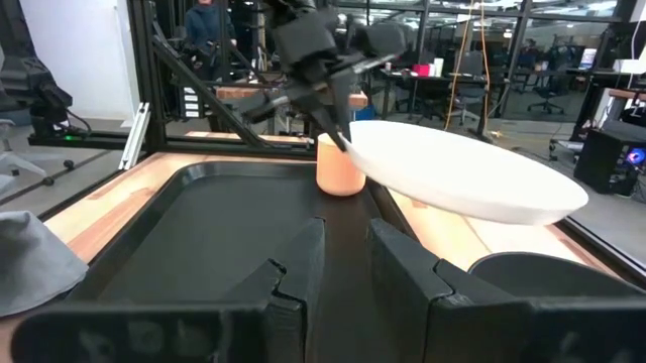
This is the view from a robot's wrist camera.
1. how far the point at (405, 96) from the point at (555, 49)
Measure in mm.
roughly 2096 millimeters
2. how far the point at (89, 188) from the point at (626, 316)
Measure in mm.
roughly 648 millimeters
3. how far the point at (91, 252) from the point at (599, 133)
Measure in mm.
roughly 3548 millimeters
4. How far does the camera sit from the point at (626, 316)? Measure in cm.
roughly 3.5 centimeters
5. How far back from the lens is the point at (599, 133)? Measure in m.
roughly 2.734 meters
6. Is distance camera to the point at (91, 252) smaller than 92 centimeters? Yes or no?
yes
